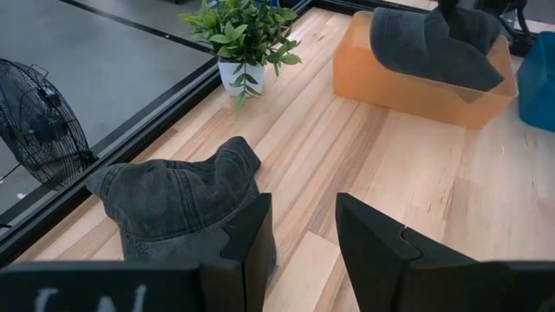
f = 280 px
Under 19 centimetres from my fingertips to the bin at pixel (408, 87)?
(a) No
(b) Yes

a

